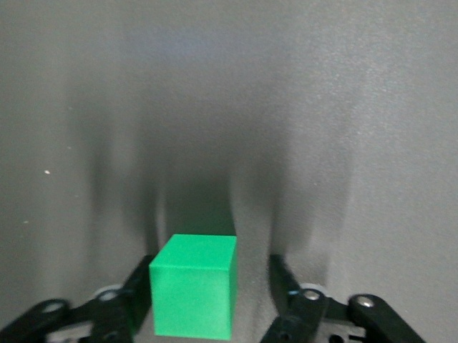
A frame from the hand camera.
* **range to the green cube @ column 193, row 271 from gripper tips:** 0.05 m
